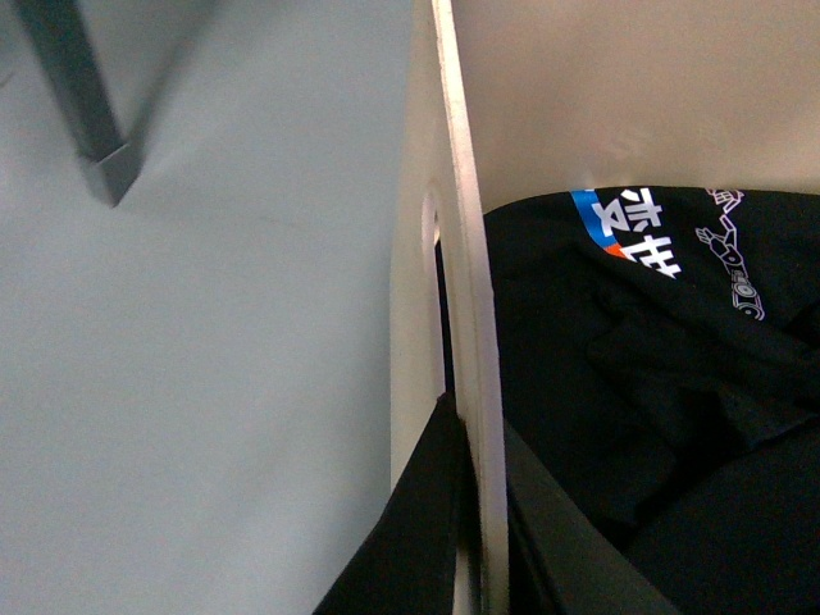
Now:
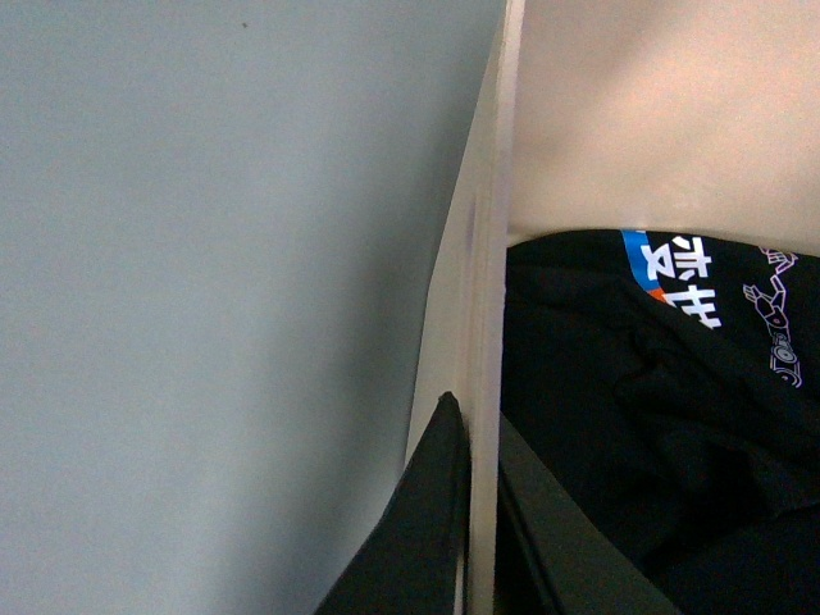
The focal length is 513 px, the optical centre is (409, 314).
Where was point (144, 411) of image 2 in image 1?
[180, 429]
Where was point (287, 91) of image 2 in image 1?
[253, 210]
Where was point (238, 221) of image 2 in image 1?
[230, 295]
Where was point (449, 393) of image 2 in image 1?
on the gripper
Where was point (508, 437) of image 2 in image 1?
on the gripper
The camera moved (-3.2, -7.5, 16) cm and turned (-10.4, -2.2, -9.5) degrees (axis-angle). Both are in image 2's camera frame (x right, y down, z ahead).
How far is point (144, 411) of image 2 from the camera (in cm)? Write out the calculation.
In image 1: (180, 429)
Lens distortion: small
With the camera's turn undone = (180, 429) rotated by (10.4, 2.2, 9.5) degrees = (199, 297)
Shift in y = 297 - 411 = -114 px
Pixels from centre = 297 - 314 = -17 px
Depth = (focal length · move down - pixels from centre · move ahead) / shift = (513 · (-7.5) - (-17) · 16) / (-114) = (-3847.5 - (-272)) / (-114) = -3575.5 / (-114) = 31.4 cm
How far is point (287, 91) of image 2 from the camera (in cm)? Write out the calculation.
In image 1: (253, 210)
Lens distortion: small
With the camera's turn undone = (253, 210) rotated by (10.4, 2.2, 9.5) degrees = (294, 86)
Shift in x = 294 - 287 = 7 px, too small to triangulate
Depth by eye ≈ 34.4 cm
